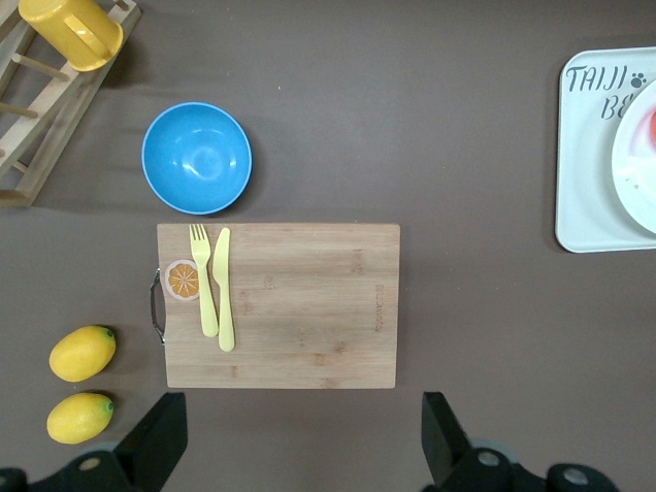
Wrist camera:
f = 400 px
Q1. How far back from the lens is the spot at pixel (417, 420), in centimeters?
A1. I'd say 59.0 cm.

Q2. What distance separates the spot at pixel (417, 420) from the spot at pixel (360, 198), in centimeters?
A2. 33.9 cm or so.

Q3. Estimate depth: the spot at pixel (360, 198). Use centimeters.
A3. About 54.6 cm from the camera.

Q4. Estimate how far the spot at pixel (504, 286) lies from the spot at pixel (355, 51) in the physical scene. Use centimeters.
A4. They're about 38.0 cm apart.

Q5. Tell me if the spot at pixel (221, 310) is beyond 90 cm from the camera. Yes or no?
A5. No.

Q6. What is the depth value of the spot at pixel (4, 288), in centimeters?
A6. It's about 56.0 cm away.

